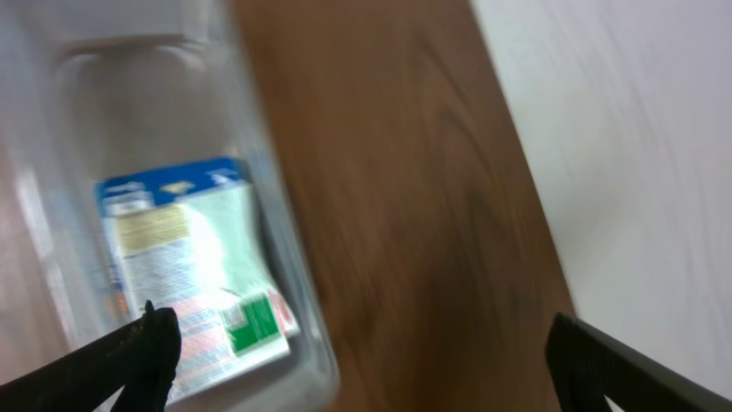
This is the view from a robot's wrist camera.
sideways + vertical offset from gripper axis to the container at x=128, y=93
Move 198 millimetres left and 28 millimetres up.
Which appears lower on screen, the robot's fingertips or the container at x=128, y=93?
The robot's fingertips are lower in the image.
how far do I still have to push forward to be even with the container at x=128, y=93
I'd say 247 millimetres.
